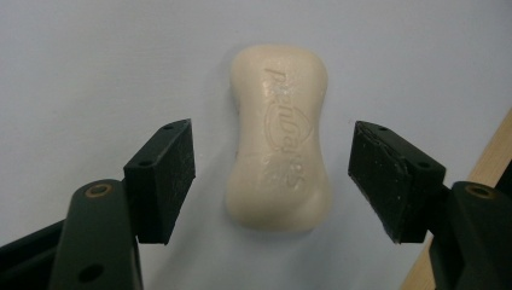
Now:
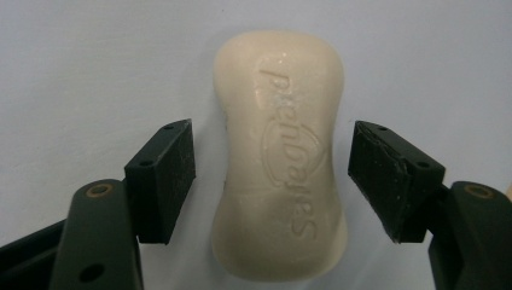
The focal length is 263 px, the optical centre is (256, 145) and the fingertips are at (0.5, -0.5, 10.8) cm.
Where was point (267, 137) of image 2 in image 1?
[269, 115]
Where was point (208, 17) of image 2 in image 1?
[226, 36]
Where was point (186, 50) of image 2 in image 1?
[208, 59]
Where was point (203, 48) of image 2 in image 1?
[221, 59]
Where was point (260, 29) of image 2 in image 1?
[265, 45]
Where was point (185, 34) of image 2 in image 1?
[208, 48]
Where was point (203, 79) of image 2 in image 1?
[221, 81]
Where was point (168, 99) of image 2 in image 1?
[193, 96]
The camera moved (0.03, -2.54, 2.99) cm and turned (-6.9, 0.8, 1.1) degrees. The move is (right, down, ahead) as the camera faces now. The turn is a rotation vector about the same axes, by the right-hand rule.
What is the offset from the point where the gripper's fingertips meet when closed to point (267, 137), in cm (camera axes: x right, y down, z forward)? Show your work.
In image 1: (269, 115)
Lens distortion: small
Corrected for the turn = (269, 115) rotated by (6.9, -0.8, -1.1) degrees = (265, 82)
Parallax in y = 82 − 137 = -55 px
Pixels from centre = 82 − 145 = -63 px
Depth = (focal length × move down − pixels from centre × move ahead) / parallax = (263 × (-2.54) − (-63) × 2.99) / (-55) = (-668.02 − (-188.37)) / (-55) = -479.65 / (-55) = 8.7 cm
Right of the camera = (x − centre x) × depth / focal length = (267 − 256) × 8.7 / 263 = 0.4 cm
Down from the camera = (y − centre y) × depth / focal length = (137 − 145) × 8.7 / 263 = -0.3 cm
Offset = (right, down, depth) − fingertips = (0.4, -0.3, 8.7) − (0.5, -0.5, 10.8) = (-0.1, 0.2, -2.1) cm
Between the fingers? yes
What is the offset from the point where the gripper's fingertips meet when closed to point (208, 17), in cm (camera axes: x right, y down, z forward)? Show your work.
In image 1: (226, 36)
Lens distortion: small
Corrected for the turn = (226, 36) rotated by (6.9, -0.8, -1.1) degrees = (218, -3)
Parallax in y = -3 − 17 = -20 px
Pixels from centre = -3 − 145 = -148 px
Depth = (focal length × move down − pixels from centre × move ahead) / parallax = (263 × (-2.54) − (-148) × 2.99) / (-20) = (-668.02 − (-442.52)) / (-20) = -225.5 / (-20) = 11.3 cm
Right of the camera = (x − centre x) × depth / focal length = (208 − 256) × 11.3 / 263 = -2.1 cm
Down from the camera = (y − centre y) × depth / focal length = (17 − 145) × 11.3 / 263 = -5.5 cm
Offset = (right, down, depth) − fingertips = (-2.1, -5.5, 11.3) − (0.5, -0.5, 10.8) = (-2.6, -5.0, 0.5) cm
Between the fingers? no
